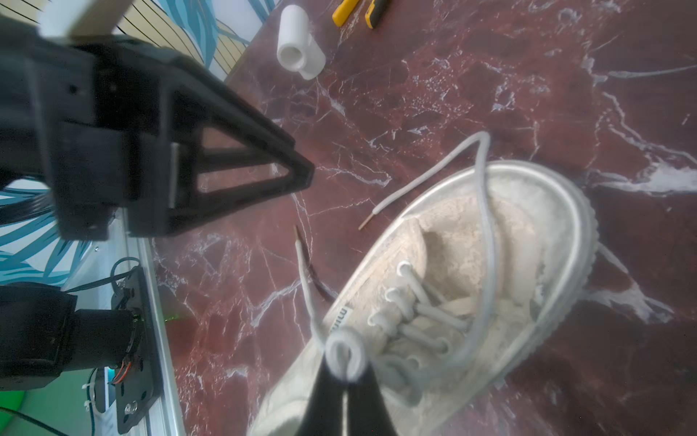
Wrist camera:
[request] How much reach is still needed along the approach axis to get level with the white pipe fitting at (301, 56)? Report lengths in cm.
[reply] About 26.4 cm.
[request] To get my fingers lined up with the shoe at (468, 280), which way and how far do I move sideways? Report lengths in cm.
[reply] Right: 6.8 cm.
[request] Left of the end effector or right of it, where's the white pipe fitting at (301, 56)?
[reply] Left.
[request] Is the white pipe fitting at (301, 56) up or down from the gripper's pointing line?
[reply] Up.
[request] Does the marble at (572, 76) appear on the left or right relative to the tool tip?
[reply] Right.
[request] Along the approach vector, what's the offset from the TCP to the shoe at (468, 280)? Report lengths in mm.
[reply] About 42 mm.
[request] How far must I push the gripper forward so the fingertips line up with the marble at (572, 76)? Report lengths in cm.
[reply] About 12.9 cm.
